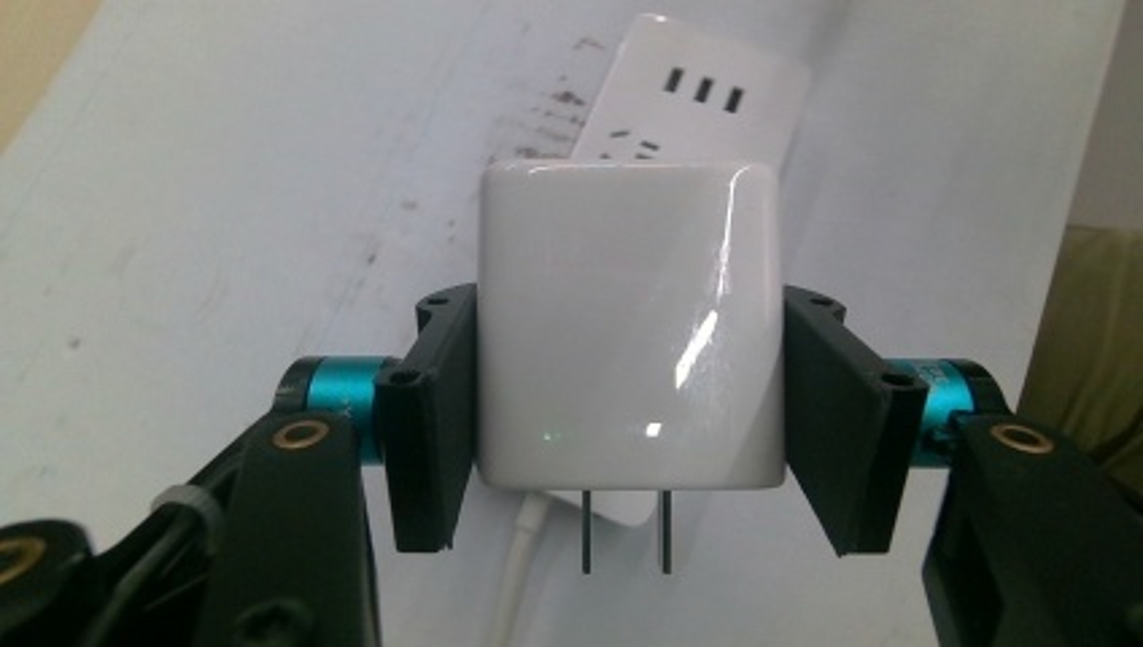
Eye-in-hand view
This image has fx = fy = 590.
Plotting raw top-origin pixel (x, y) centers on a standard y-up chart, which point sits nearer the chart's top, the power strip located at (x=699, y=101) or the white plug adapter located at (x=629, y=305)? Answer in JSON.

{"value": "the white plug adapter"}

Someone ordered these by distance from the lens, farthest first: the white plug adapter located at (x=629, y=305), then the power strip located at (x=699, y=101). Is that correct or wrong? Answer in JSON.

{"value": "wrong"}

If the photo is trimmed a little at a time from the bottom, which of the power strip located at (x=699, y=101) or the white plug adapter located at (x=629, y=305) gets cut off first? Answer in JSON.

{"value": "the white plug adapter"}

